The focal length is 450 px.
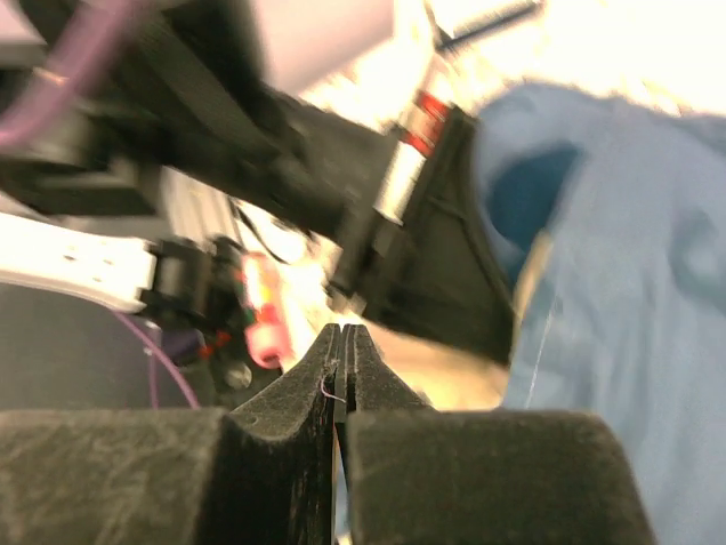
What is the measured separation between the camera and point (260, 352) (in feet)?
1.628

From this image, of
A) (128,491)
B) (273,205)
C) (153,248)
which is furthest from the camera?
(153,248)

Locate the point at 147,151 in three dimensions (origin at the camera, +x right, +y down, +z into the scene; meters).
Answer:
(-0.102, -0.058, 0.213)

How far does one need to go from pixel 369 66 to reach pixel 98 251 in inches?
16.21

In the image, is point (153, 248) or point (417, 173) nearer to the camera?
point (417, 173)

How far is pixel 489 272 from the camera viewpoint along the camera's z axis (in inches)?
7.99

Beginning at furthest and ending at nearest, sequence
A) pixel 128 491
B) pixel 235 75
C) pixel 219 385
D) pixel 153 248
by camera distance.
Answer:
pixel 219 385 > pixel 153 248 > pixel 235 75 > pixel 128 491

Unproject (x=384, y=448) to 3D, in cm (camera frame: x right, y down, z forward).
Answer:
(0.2, 1.3, 3.3)

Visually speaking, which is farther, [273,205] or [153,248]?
[153,248]

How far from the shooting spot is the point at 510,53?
1.779 feet

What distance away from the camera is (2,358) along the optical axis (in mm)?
649

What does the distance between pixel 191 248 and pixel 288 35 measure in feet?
1.068

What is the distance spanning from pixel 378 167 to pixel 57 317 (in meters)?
0.648

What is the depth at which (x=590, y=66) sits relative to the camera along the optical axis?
0.504 m

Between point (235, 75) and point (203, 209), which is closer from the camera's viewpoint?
point (235, 75)

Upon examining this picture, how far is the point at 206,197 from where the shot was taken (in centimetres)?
62.8

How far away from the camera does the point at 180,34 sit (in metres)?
0.145

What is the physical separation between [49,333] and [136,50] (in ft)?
2.088

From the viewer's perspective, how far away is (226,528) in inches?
1.17

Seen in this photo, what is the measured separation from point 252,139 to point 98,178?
7.2 cm

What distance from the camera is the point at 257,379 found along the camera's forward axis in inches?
20.29

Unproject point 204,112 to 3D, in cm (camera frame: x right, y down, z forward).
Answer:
(-6.1, -6.1, 17.2)

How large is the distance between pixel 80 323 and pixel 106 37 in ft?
1.941
